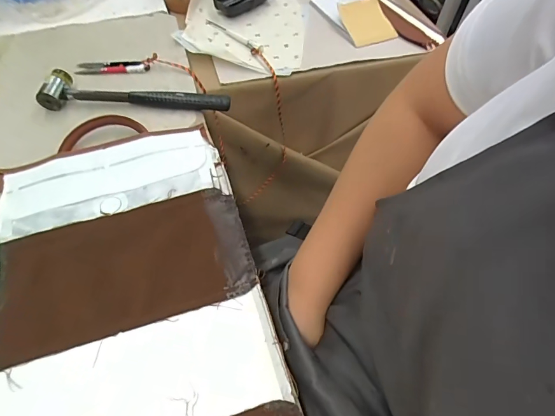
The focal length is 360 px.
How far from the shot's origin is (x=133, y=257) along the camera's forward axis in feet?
1.14

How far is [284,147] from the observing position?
0.66 metres

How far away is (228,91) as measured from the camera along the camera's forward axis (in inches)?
21.68

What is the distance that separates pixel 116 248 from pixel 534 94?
1.140 feet

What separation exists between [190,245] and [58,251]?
0.421ft

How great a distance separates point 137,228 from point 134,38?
366 mm

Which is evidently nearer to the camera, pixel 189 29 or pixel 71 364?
pixel 71 364

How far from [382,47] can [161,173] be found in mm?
428

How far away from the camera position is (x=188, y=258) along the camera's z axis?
0.35 metres

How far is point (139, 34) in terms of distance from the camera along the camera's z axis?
0.58 meters

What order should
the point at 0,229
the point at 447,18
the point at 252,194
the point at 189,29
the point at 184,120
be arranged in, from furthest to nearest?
the point at 447,18 > the point at 252,194 > the point at 189,29 > the point at 184,120 > the point at 0,229

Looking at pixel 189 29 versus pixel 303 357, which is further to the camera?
pixel 189 29

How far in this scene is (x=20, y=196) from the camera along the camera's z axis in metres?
0.39

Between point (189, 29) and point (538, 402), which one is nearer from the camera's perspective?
point (538, 402)

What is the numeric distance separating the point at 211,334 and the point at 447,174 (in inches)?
8.84

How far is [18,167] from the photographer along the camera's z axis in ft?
1.33

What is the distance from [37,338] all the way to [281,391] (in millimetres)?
211

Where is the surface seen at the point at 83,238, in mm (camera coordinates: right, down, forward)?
(-193, 31, 360)

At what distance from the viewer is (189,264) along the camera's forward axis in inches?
13.50

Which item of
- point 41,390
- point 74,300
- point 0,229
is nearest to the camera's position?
point 41,390

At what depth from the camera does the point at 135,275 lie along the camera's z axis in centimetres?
33.8

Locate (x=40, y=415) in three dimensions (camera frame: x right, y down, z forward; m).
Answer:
(-0.183, 0.160, 0.278)

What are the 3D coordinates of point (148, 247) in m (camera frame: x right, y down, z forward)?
(-0.126, 0.038, 0.354)
